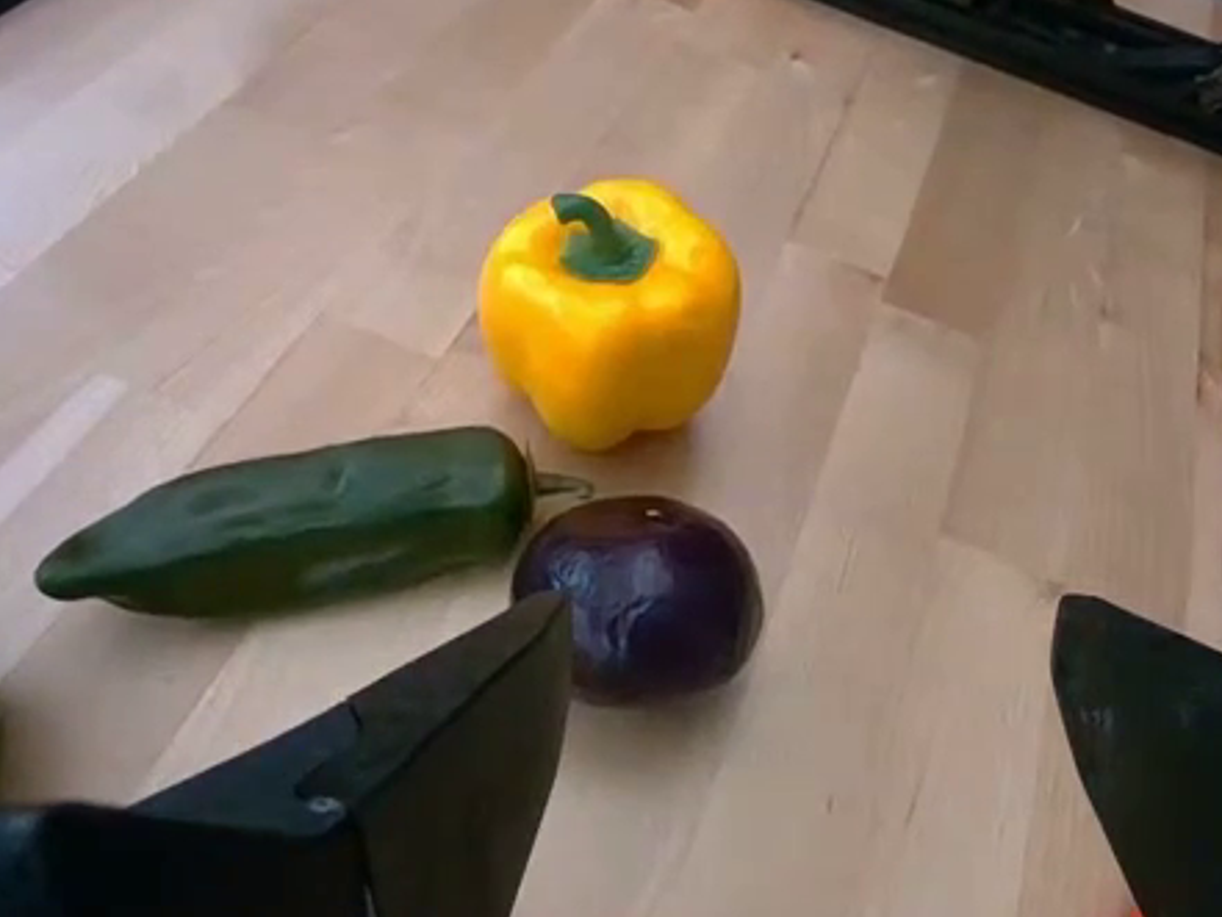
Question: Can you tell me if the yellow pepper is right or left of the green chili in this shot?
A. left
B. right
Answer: B.

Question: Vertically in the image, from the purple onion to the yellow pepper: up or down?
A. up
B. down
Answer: A.

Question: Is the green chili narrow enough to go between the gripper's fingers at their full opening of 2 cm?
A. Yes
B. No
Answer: B.

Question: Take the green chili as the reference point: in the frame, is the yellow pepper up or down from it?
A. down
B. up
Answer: B.

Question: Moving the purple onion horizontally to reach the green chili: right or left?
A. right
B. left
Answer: B.

